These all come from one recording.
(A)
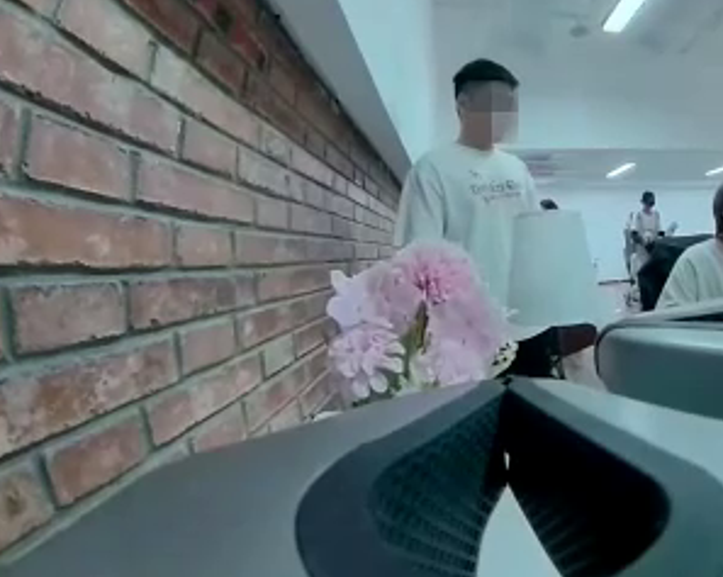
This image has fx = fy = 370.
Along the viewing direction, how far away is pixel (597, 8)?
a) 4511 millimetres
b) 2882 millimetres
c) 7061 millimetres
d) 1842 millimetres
d
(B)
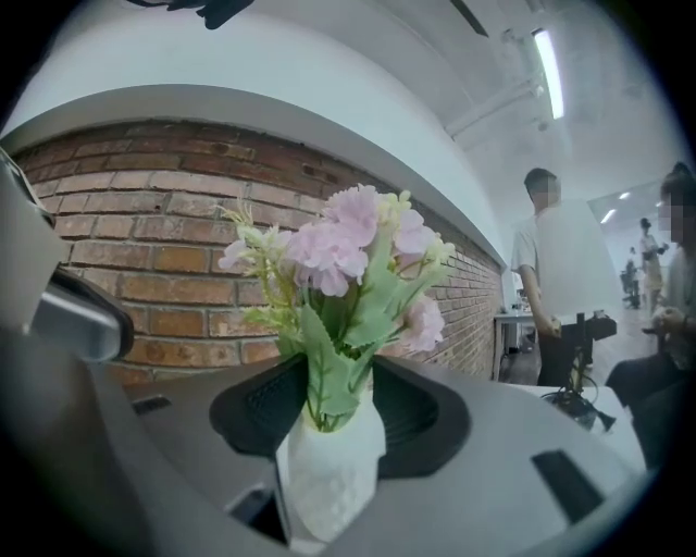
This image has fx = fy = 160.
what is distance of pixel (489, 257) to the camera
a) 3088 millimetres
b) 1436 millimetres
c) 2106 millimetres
b
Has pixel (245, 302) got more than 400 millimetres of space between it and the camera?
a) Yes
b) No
b
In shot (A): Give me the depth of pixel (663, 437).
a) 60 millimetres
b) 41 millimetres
a
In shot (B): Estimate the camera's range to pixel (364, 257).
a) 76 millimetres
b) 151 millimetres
a
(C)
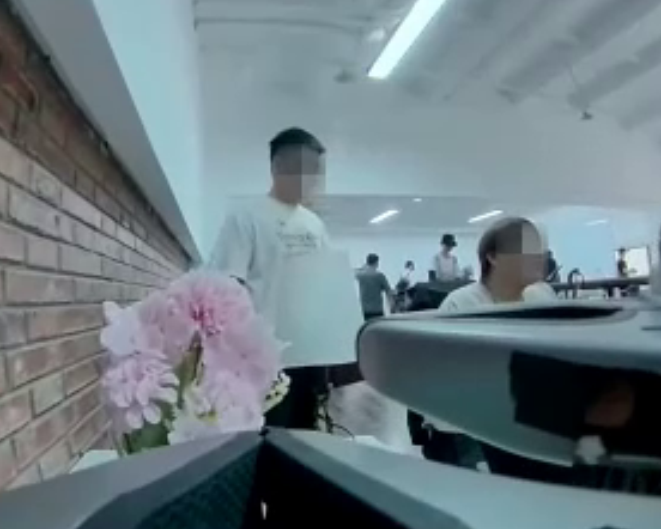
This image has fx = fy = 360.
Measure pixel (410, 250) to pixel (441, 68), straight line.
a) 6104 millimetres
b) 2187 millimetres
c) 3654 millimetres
b
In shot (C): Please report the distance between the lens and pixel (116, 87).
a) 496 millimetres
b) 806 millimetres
a
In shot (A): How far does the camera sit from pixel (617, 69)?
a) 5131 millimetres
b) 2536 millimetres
b
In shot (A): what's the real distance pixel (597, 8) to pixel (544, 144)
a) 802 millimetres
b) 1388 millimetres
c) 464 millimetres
b
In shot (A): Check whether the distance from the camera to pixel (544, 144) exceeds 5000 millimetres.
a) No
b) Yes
a
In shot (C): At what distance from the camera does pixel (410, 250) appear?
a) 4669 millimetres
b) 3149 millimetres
a
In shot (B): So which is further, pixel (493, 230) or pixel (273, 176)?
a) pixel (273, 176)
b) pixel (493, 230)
b
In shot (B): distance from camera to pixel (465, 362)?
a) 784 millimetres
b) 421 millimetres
a
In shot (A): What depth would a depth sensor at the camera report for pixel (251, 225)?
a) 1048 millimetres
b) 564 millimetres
b
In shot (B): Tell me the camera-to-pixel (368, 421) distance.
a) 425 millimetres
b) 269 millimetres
b
